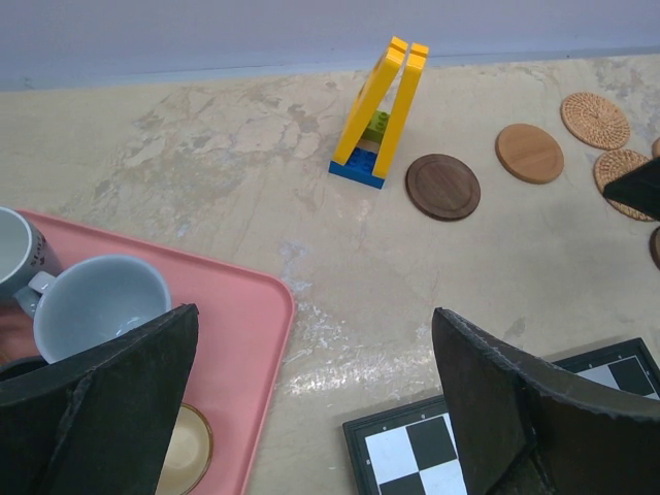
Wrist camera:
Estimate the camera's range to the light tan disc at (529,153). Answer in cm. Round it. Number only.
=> 51
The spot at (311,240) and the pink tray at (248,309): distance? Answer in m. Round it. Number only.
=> 0.10
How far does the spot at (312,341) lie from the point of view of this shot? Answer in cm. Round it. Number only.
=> 38
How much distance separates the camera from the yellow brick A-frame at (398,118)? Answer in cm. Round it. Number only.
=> 38
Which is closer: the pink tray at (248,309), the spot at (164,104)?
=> pink tray at (248,309)
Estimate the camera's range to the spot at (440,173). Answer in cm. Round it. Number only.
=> 47
